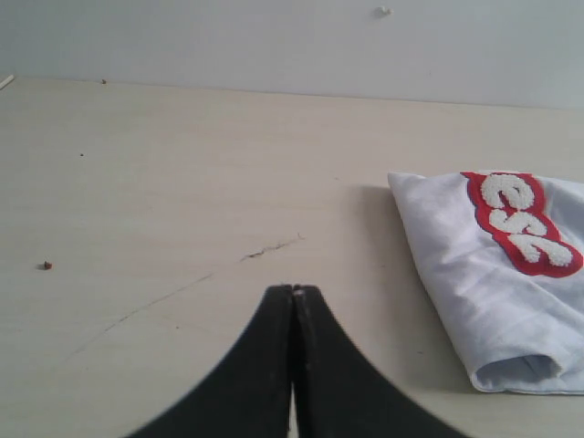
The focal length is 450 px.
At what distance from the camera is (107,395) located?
277mm

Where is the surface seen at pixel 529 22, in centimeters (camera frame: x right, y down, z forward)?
(32.2, -23.7, 60.9)

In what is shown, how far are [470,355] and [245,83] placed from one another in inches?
19.28

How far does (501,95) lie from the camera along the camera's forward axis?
26.83 inches

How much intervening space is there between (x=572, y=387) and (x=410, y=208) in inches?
7.09

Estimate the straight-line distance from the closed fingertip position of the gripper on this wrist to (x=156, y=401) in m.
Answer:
0.20

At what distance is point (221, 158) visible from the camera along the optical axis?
20.03 inches

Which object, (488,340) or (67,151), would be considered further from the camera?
(67,151)

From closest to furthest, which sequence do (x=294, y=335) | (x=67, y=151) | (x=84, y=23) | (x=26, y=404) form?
(x=294, y=335) < (x=26, y=404) < (x=67, y=151) < (x=84, y=23)

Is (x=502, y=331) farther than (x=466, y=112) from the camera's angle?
No

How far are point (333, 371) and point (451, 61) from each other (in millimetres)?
650

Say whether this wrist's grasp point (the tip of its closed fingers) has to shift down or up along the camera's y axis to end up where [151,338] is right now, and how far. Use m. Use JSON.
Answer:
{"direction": "down", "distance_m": 0.065}

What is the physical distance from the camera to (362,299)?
1.157 feet

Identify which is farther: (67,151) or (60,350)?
(67,151)

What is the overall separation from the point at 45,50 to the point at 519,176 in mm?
609

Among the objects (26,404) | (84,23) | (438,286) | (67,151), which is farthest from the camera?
(84,23)

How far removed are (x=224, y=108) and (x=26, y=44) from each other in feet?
0.91

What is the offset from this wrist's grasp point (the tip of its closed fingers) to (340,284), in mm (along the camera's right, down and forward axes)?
(40, 38, 245)

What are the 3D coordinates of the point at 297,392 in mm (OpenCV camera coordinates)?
(2, 43, 101)

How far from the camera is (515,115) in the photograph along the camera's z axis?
2.184ft

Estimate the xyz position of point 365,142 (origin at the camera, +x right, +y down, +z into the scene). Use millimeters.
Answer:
(95, -70, 564)

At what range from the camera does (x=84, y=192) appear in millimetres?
438

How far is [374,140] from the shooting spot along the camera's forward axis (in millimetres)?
570

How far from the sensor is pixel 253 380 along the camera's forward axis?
73mm

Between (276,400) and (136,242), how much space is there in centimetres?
34.5

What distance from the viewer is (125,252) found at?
1.238ft

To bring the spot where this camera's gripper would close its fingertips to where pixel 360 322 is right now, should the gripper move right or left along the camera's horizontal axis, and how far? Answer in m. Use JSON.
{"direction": "right", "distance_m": 0.051}
